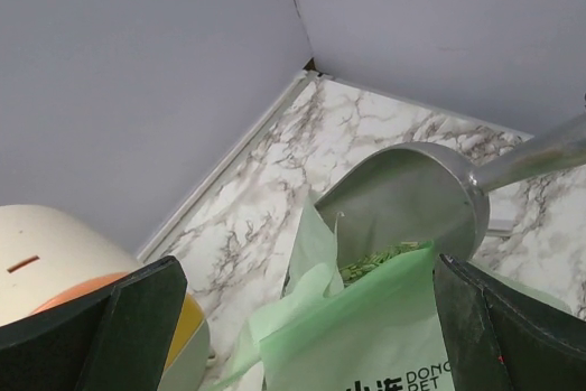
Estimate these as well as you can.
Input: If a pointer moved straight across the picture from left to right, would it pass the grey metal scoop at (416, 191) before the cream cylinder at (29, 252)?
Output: no
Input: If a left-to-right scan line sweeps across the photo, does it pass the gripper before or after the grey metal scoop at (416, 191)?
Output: before
